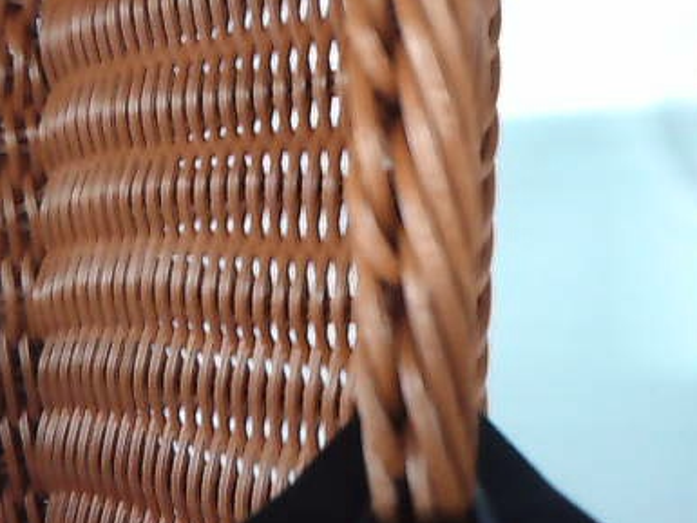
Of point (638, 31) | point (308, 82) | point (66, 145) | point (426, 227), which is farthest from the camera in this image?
point (638, 31)

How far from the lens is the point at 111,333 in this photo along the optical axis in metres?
0.24

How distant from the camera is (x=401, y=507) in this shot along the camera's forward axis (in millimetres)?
94

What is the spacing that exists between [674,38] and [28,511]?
379 mm

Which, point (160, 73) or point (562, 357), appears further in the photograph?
point (562, 357)

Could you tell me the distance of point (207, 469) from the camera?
209 millimetres

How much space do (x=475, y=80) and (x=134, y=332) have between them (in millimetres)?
163

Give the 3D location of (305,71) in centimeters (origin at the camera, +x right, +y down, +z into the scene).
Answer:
(-1.1, -4.7, 20.2)

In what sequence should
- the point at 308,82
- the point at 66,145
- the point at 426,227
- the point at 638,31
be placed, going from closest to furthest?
the point at 426,227, the point at 308,82, the point at 66,145, the point at 638,31

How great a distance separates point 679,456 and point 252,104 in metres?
0.23

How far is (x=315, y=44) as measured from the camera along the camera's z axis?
0.660 ft

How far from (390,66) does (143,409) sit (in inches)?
6.22

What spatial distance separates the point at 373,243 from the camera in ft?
0.32

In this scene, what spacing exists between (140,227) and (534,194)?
0.24 metres

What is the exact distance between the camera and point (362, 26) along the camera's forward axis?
0.10m

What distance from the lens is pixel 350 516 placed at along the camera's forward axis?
100 mm

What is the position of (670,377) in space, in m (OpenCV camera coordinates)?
(0.140, 0.050, 0.345)

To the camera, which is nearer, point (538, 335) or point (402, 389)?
point (402, 389)

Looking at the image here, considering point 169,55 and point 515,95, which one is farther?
point 515,95

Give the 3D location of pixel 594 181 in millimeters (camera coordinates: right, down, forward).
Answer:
(125, -41, 407)

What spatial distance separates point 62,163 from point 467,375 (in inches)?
7.72

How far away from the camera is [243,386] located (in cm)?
20.6

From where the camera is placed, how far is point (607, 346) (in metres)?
0.36
